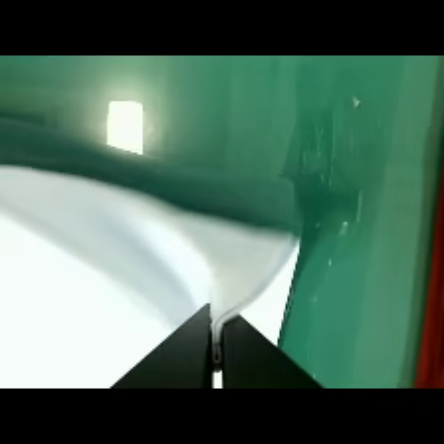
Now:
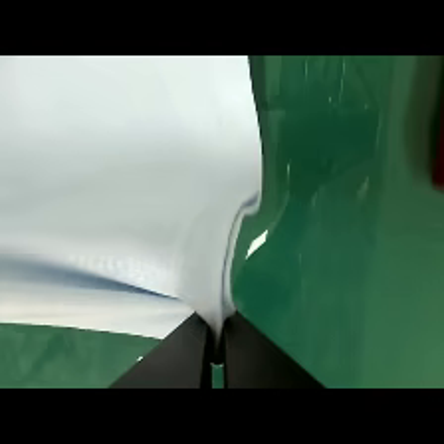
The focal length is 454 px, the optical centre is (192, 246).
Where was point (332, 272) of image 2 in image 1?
out of view
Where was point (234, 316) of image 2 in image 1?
on the gripper
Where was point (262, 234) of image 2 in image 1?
out of view
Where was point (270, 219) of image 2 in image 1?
out of view
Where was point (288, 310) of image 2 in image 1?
out of view
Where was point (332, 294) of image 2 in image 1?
out of view
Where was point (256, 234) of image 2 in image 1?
out of view
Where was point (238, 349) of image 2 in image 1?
on the gripper
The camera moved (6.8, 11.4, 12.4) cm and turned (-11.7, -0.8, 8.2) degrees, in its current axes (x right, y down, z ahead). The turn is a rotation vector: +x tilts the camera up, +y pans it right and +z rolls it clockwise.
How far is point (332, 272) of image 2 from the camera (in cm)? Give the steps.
Match in image 1: out of view, so can't triangulate
Estimated depth ≈ 29.0 cm
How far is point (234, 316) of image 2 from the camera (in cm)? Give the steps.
Match in image 1: it moves with the camera, so can't triangulate
Estimated depth ≈ 15.2 cm
